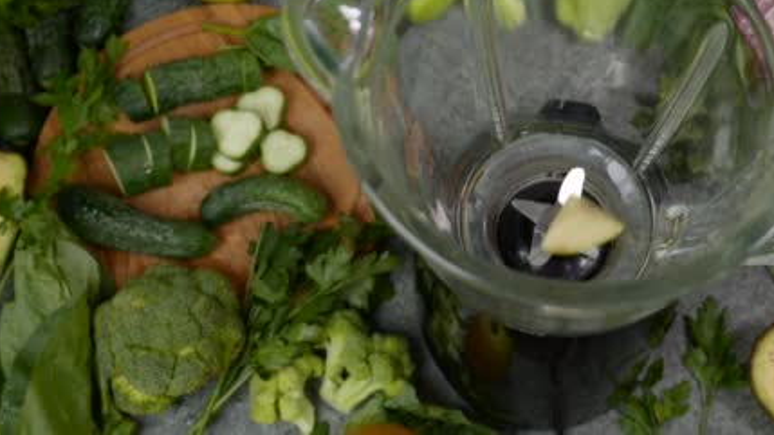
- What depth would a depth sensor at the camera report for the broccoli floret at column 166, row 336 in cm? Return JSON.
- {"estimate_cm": 98.2}
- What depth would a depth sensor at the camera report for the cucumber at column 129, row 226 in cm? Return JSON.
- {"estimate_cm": 102.2}
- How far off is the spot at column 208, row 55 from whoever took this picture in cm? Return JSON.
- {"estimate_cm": 107.3}
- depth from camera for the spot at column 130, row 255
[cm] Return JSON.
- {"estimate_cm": 104.1}
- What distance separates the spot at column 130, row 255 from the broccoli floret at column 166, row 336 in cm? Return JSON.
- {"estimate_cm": 8.0}
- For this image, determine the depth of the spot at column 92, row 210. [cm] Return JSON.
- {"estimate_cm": 102.2}
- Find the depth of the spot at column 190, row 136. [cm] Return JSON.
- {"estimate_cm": 104.3}
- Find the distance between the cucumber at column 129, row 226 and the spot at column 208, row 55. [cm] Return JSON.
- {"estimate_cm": 12.5}
